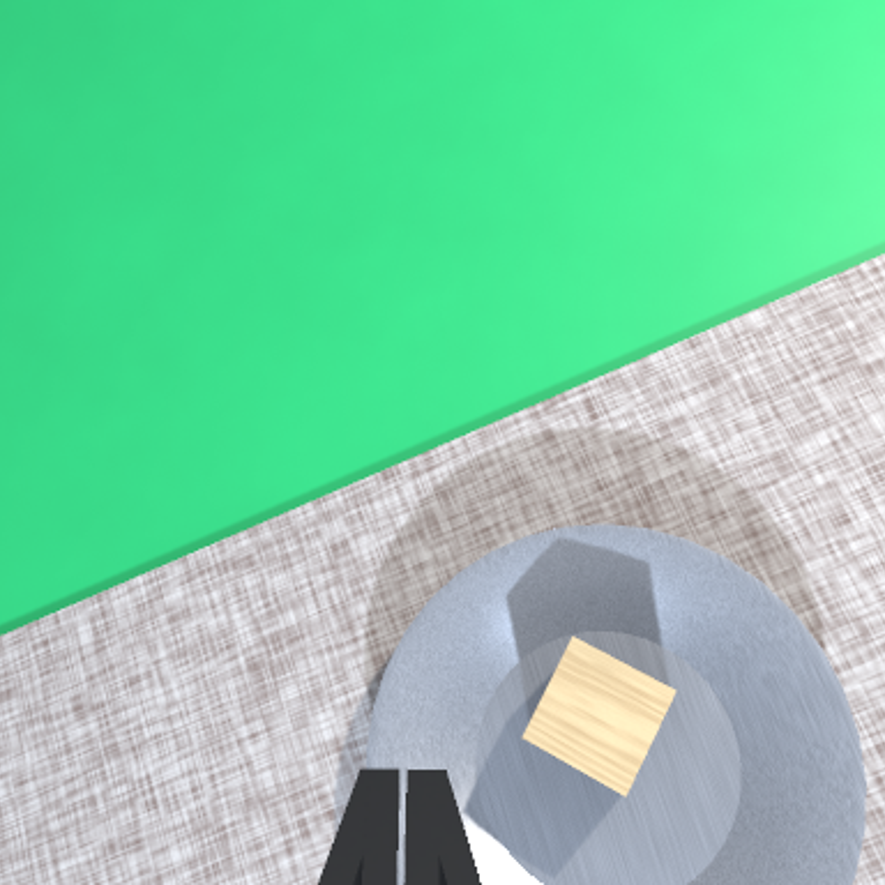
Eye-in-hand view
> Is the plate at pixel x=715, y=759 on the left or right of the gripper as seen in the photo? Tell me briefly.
Right, I think.
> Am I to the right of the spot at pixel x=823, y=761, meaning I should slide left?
No.
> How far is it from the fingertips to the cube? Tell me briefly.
That's about 21.0 centimeters.
